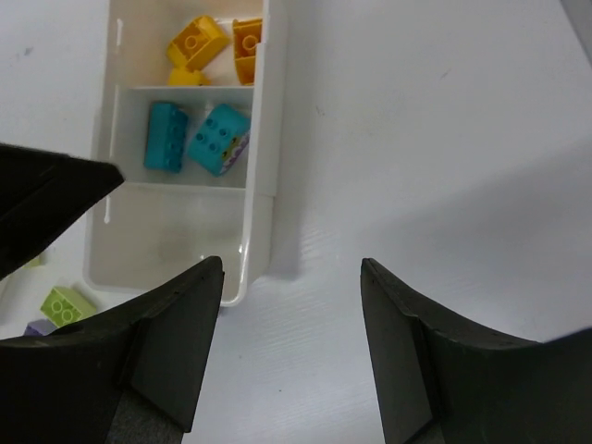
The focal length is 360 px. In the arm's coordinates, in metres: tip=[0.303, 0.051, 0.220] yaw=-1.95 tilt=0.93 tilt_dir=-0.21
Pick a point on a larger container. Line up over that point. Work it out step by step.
Larger container: at (165, 221)
Spot straight below the gripper: (346, 248)
Gap right in the image ≈ -0.189 m
Gap up in the image ≈ 0.025 m
Image right, in the arm's axes = (cos(yaw), sin(yaw)) = (cos(-1.95), sin(-1.95)) = (-0.370, -0.929)
Image up, in the arm's axes = (-sin(yaw), cos(yaw)) = (0.929, -0.370)
Move = gap right · image right + gap up · image up = -0.189 · (-0.370, -0.929) + 0.025 · (0.929, -0.370) = (0.093, 0.166) m
New position = tip + move = (0.303, 0.051) + (0.093, 0.166) = (0.396, 0.217) m
Length of the move = √(0.093² + 0.166²) = 0.190 m
Lined up before moving (within 0.02 m)? 0.190 ≥ 0.02, so no
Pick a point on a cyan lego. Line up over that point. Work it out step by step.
Cyan lego: at (167, 127)
Spot straight below the gripper: (346, 248)
Gap right in the image ≈ -0.167 m
Gap up in the image ≈ 0.114 m
Image right, in the arm's axes = (cos(yaw), sin(yaw)) = (cos(-1.95), sin(-1.95)) = (-0.370, -0.929)
Image up, in the arm's axes = (-sin(yaw), cos(yaw)) = (0.929, -0.370)
Move = gap right · image right + gap up · image up = -0.167 · (-0.370, -0.929) + 0.114 · (0.929, -0.370) = (0.168, 0.113) m
New position = tip + move = (0.303, 0.051) + (0.168, 0.113) = (0.471, 0.164) m
Length of the move = √(0.168² + 0.113²) = 0.202 m
Lined up before moving (within 0.02 m)? 0.202 ≥ 0.02, so no
